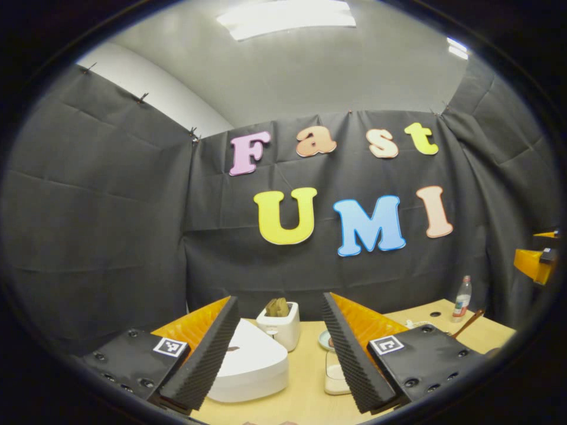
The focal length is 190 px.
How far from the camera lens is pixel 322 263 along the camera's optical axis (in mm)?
861

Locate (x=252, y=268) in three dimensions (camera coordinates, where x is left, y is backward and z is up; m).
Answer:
(0.161, -0.931, -0.334)

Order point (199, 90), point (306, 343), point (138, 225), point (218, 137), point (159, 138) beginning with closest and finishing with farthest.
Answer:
1. point (306, 343)
2. point (138, 225)
3. point (159, 138)
4. point (218, 137)
5. point (199, 90)

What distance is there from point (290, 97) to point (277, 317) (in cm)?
280.0

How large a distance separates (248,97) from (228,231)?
2354mm

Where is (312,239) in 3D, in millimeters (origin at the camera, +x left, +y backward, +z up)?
(-139, -899, -148)

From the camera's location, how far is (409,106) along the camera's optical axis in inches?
71.32

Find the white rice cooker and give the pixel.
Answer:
(250,365)

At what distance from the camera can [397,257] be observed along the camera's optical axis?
77.0 cm

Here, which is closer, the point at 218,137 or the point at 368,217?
the point at 368,217

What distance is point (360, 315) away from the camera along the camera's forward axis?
0.110 metres

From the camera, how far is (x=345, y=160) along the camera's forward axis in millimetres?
951

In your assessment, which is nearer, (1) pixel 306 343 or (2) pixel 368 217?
(1) pixel 306 343

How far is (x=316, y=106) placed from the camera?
234.8 cm

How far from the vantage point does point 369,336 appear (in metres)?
0.084

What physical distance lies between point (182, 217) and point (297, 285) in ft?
2.846

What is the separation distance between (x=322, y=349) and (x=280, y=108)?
10.035 ft

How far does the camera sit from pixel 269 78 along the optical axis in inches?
73.21

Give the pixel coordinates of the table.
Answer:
(306, 383)
